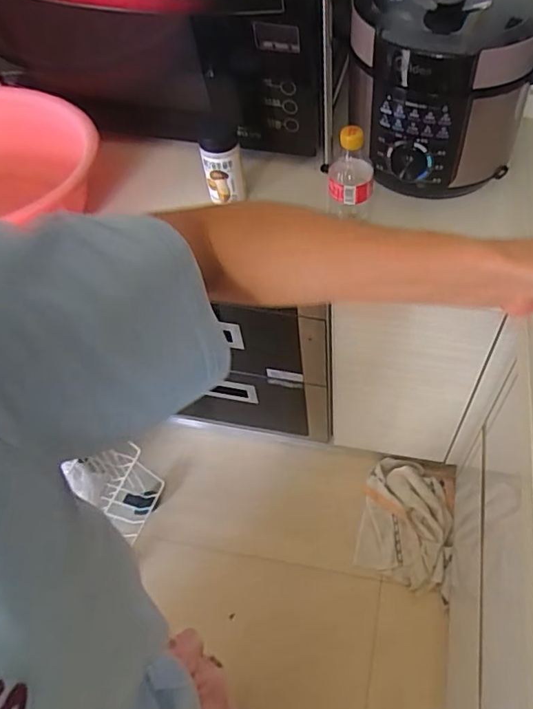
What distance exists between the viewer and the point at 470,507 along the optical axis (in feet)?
4.13

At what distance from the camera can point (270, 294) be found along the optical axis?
0.36 m

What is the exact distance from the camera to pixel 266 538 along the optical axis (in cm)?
134.4

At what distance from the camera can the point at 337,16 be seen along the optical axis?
0.85 m

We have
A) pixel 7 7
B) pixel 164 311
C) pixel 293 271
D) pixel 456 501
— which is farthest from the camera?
pixel 456 501

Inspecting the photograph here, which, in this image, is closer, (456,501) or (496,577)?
(496,577)

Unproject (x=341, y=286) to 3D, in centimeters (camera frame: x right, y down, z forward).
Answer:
(5.6, -4.8, 35.2)

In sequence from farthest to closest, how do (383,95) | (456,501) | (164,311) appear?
1. (456,501)
2. (383,95)
3. (164,311)

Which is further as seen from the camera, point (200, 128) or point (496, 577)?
point (496, 577)

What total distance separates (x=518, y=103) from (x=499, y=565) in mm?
997

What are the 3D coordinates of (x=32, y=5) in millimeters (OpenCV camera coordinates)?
(-288, -454, 706)

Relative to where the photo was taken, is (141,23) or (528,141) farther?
(528,141)

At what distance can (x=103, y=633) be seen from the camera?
29.1 centimetres

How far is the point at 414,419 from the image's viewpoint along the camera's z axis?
111.9 cm

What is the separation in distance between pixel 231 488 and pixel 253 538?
13.4 cm

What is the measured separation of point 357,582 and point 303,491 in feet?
0.82

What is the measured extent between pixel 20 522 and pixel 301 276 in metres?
0.21

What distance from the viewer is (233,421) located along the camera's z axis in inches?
52.39

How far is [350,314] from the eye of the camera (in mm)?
853

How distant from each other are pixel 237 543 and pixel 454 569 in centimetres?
51.6

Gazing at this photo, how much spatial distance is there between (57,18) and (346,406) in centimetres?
84.5

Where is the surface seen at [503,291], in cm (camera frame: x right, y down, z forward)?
(15.6, -4.2, 31.4)

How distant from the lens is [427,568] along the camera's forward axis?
1226 millimetres
